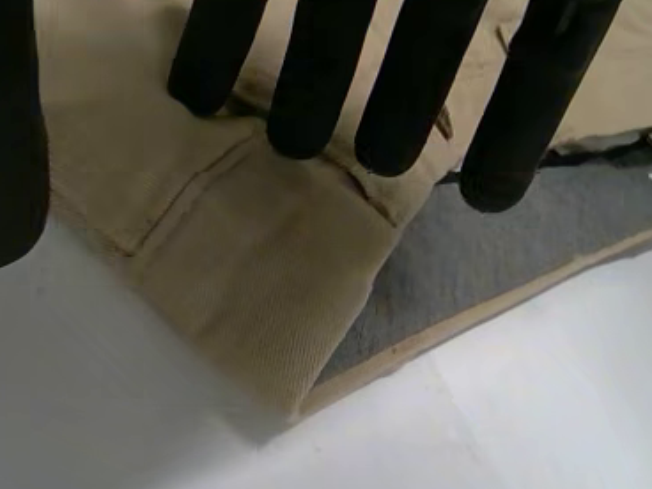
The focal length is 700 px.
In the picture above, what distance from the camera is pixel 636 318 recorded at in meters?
0.297

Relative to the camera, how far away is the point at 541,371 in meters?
0.222

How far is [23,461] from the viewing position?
0.362ft

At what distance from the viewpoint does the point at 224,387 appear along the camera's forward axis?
0.140 meters

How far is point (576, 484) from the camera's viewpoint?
0.200 metres

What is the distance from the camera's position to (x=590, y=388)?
23.6 centimetres

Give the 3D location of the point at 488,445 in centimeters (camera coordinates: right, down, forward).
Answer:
(4.1, 5.2, 18.4)

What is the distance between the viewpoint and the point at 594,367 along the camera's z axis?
0.247 meters

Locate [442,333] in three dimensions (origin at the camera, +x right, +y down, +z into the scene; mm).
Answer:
(31, 24, 193)

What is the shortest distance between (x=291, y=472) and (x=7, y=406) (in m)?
0.055

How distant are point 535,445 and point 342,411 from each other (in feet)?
0.232

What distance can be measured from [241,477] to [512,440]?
9.2 centimetres

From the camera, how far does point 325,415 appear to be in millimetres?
151

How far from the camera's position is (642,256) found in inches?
13.50

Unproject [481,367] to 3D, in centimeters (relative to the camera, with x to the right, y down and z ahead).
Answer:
(4.3, 3.5, 20.1)
